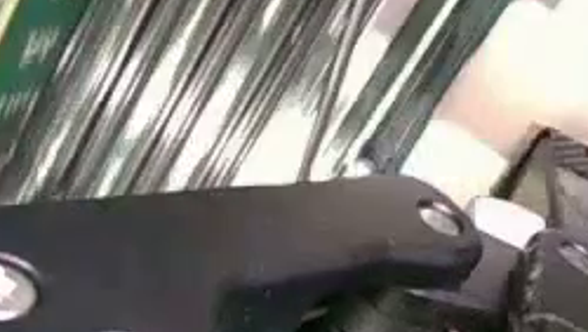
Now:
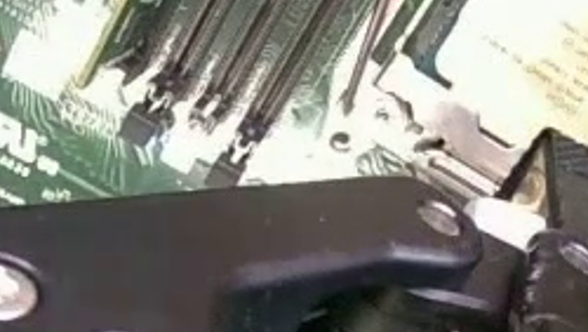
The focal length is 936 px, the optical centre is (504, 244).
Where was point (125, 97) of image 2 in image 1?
out of view
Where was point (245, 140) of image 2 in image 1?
hidden
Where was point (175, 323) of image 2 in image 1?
on the gripper
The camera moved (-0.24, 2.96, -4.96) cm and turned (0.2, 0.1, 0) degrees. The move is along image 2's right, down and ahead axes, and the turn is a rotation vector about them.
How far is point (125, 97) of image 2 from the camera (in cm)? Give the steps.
Match in image 1: out of view, so can't triangulate
Depth by eye ≈ 20.0 cm
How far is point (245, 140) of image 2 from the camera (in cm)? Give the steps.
Match in image 1: hidden, so can't triangulate
Depth by eye ≈ 22.0 cm
